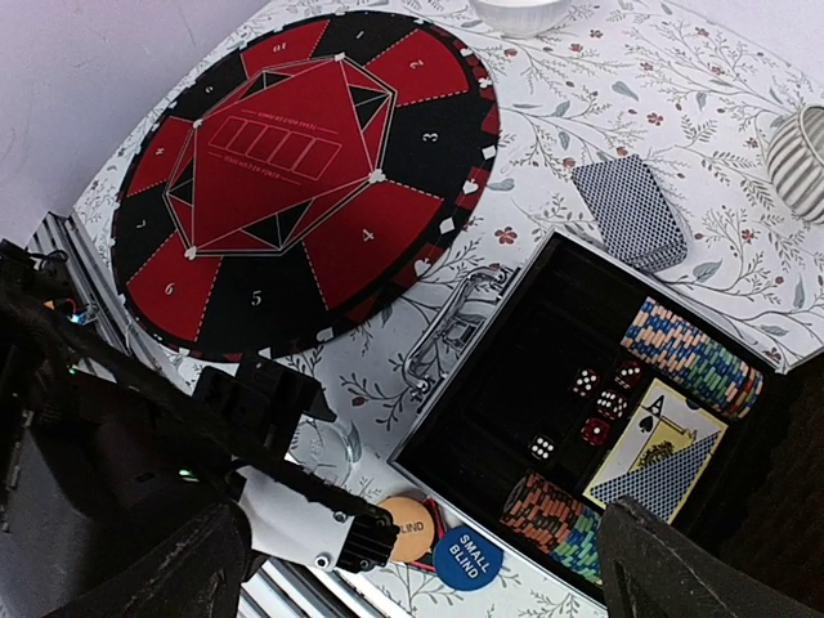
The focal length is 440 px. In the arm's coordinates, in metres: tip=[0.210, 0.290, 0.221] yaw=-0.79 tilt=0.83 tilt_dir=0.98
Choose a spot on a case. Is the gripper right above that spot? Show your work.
Case: at (564, 309)
Spot straight below the gripper: (482, 487)
Gap right in the picture ≈ 0.066 m
Gap up in the picture ≈ 0.119 m
Picture right, in the arm's axes = (cos(yaw), sin(yaw)) = (cos(-0.79), sin(-0.79)) = (0.704, -0.710)
Picture up, in the arm's axes = (-sin(yaw), cos(yaw)) = (0.710, 0.704)
Move = gap right · picture right + gap up · picture up = 0.066 · (0.704, -0.710) + 0.119 · (0.710, 0.704) = (0.131, 0.037) m
Target = tip + move = (0.210, 0.290) + (0.131, 0.037) = (0.341, 0.327) m
Length of the move = √(0.131² + 0.037²) = 0.136 m
Lined up (within 0.02 m)? 0.136 ≥ 0.02, so no
